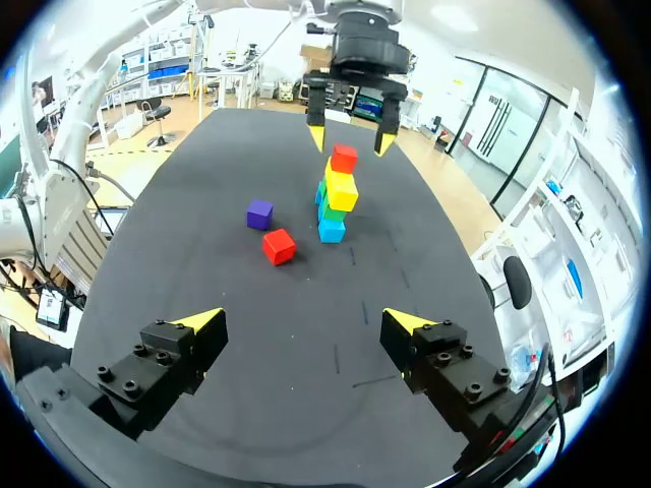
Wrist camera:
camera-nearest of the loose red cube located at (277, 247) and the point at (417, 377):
The point at (417, 377).
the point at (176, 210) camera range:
29.8 centimeters.
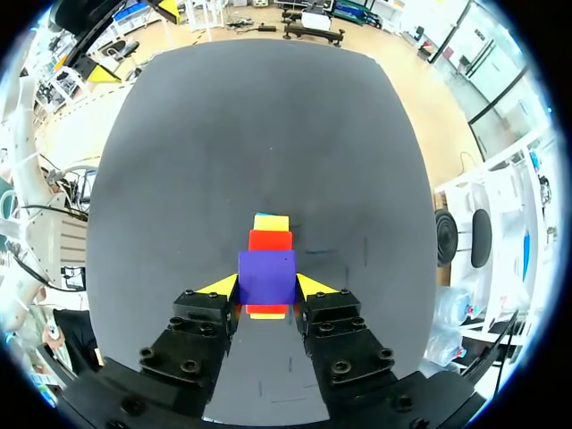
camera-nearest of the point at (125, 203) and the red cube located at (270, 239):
The red cube located at (270, 239).
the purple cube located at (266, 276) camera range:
9.4 centimeters.
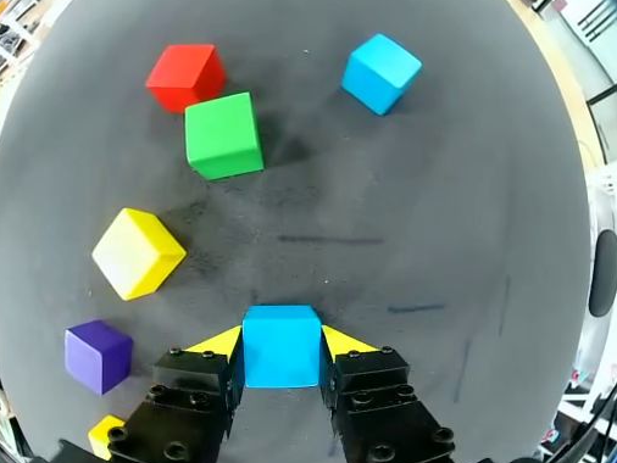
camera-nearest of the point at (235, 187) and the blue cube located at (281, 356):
The blue cube located at (281, 356).
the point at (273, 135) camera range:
12.9 centimeters.
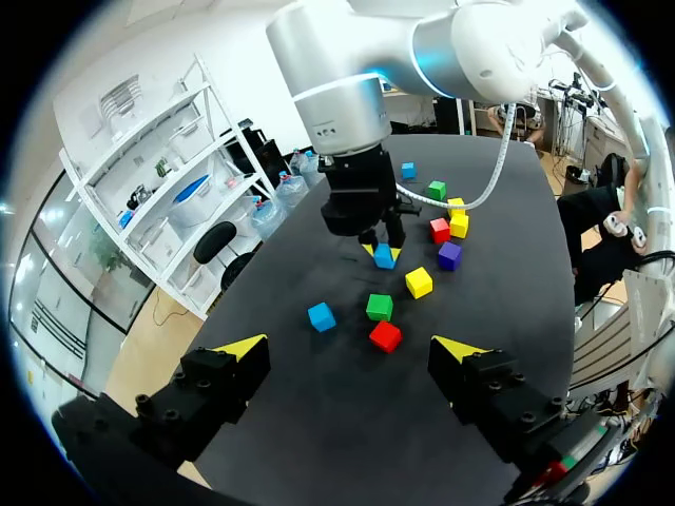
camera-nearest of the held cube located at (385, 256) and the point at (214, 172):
The held cube located at (385, 256).
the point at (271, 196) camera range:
174.6 centimeters.
